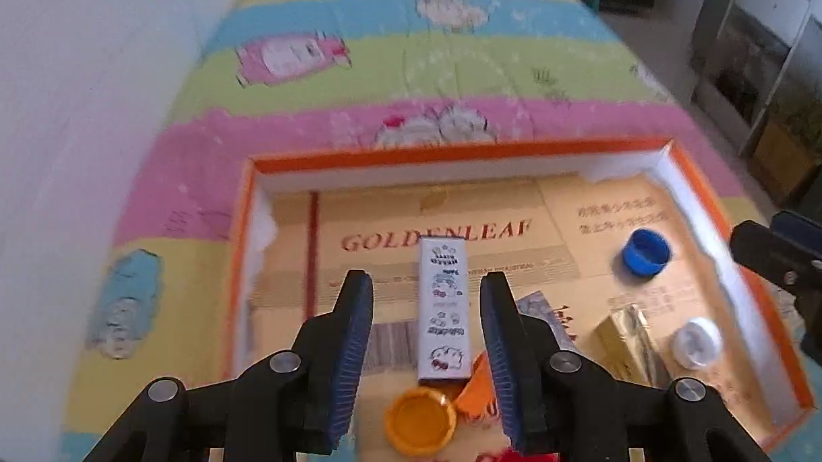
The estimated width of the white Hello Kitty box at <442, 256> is 0.024 meters.
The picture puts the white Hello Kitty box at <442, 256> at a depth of 0.210 meters.
